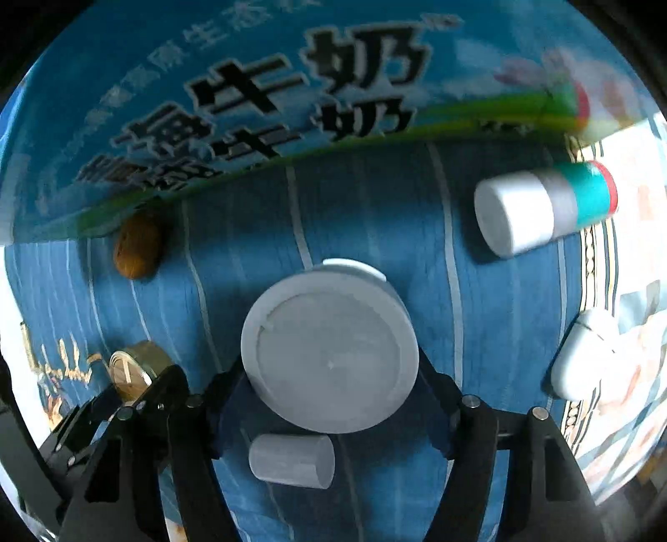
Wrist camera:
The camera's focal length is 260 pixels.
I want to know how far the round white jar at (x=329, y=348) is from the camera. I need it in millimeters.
About 87 millimeters
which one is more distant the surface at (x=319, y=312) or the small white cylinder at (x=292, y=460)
The small white cylinder at (x=292, y=460)
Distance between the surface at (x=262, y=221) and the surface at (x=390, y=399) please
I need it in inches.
About 4 inches
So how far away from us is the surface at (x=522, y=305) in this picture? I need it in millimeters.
About 101 millimeters
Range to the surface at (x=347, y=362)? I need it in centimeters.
About 9 centimeters
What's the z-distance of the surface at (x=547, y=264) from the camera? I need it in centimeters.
About 10 centimeters
